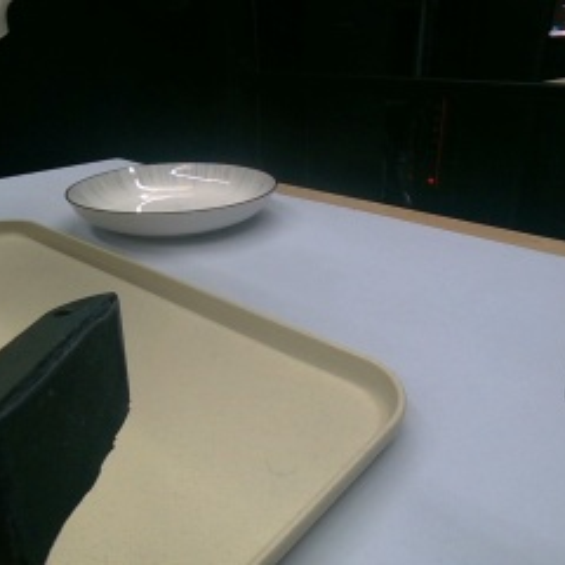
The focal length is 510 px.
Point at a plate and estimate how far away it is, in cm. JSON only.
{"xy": [175, 198], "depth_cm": 50.2}
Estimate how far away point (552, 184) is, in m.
1.65
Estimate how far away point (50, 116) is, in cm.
92.8
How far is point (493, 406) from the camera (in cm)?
22.2
